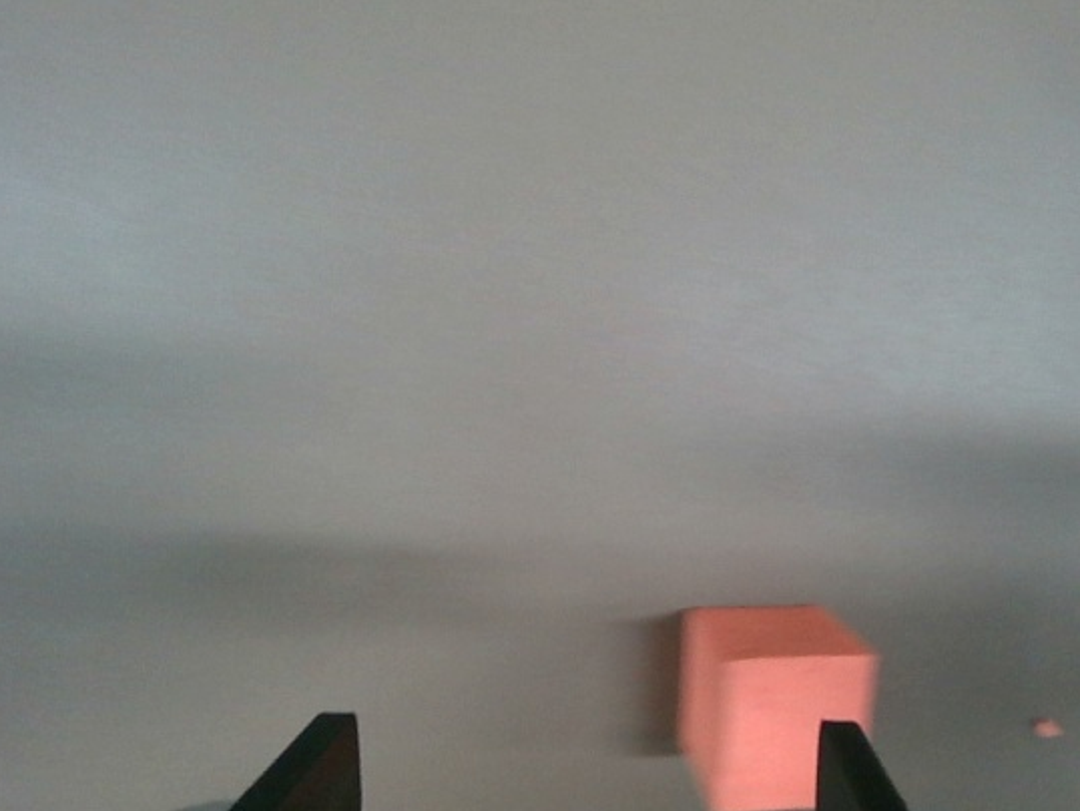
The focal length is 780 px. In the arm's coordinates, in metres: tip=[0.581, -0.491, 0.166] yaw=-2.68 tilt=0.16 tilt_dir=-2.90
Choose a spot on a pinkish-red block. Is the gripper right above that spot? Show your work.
Pinkish-red block: pixel (767, 671)
Where the gripper would land: (554, 572)
Error right in the image ≈ 0.077 m
Error up in the image ≈ -0.030 m
Image right, in the arm's axes = (cos(yaw), sin(yaw)) = (cos(-2.68), sin(-2.68)) = (-0.895, -0.445)
Image up, in the arm's axes = (-sin(yaw), cos(yaw)) = (0.445, -0.895)
Move = error right × image right + error up × image up = 0.077 × (-0.895, -0.445) + (-0.030) × (0.445, -0.895) = (-0.082, -0.007) m
New position = tip + move = (0.581, -0.491) + (-0.082, -0.007) = (0.499, -0.498) m
Distance to move = √((-0.082)² + (-0.007)²) = 0.082 m
Lined up (within 0.02 m)? 0.082 ≥ 0.02, so no
